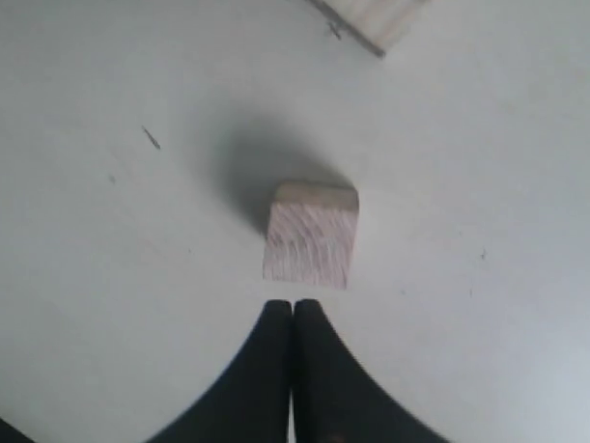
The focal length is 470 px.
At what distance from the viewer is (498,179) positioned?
0.768 feet

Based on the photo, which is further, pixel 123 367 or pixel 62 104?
pixel 123 367

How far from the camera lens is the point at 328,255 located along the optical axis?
211mm

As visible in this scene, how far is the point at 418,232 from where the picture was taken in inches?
9.73

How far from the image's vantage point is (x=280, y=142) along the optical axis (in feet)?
0.786

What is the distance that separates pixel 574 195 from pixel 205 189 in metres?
0.183

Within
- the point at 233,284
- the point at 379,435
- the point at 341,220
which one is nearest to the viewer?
the point at 379,435

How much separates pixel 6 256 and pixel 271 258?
0.169 m

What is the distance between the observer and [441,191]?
239 millimetres

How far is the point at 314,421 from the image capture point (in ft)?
0.234

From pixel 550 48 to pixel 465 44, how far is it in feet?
0.120

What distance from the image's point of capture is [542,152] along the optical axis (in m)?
0.228

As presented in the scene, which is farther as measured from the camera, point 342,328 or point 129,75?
point 342,328

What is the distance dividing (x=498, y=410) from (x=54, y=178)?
0.278 metres

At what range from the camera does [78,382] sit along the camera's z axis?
301 millimetres

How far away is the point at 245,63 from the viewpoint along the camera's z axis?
22.9cm

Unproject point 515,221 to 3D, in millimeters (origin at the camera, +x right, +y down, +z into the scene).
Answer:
(109, 0, 240)

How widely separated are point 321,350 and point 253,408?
0.022 metres

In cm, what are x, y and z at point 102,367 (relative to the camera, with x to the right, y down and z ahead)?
(-11.7, 8.9, 29.5)

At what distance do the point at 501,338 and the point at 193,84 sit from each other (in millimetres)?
209

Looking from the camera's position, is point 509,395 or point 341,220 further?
point 509,395

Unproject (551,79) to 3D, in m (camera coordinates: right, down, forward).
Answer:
(0.116, -0.064, 0.216)

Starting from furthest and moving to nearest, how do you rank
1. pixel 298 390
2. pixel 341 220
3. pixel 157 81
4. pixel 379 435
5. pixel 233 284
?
pixel 233 284, pixel 157 81, pixel 341 220, pixel 298 390, pixel 379 435
